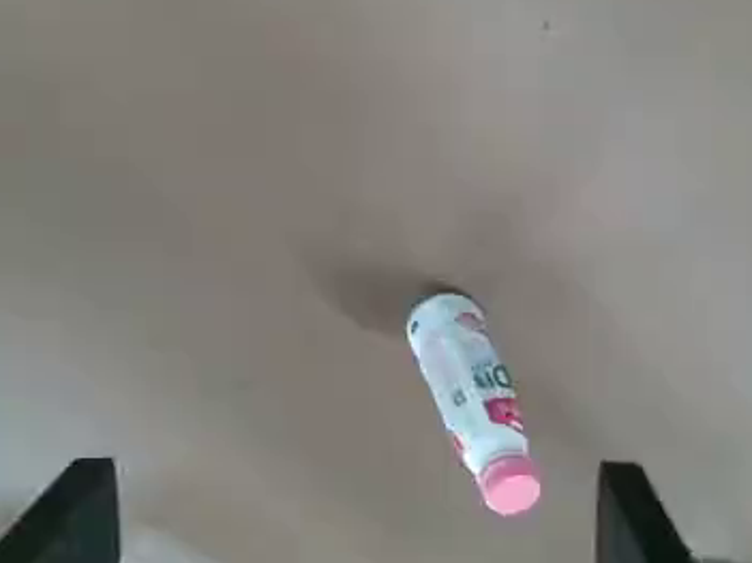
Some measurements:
How wide is the white bottle, so I know how far to open the claw (cm)? No need to be exact. Answer: 6
Planning a pinch grasp: is the pink cap at (510, 482) narrower than the 2 centimetres finger gap? Answer: no
What is the depth value of the white bottle (cm)? No need to be exact. Answer: 63
Can you tell how far the pink cap at (510, 482) is from the camera (cm)? No need to be exact. Answer: 57
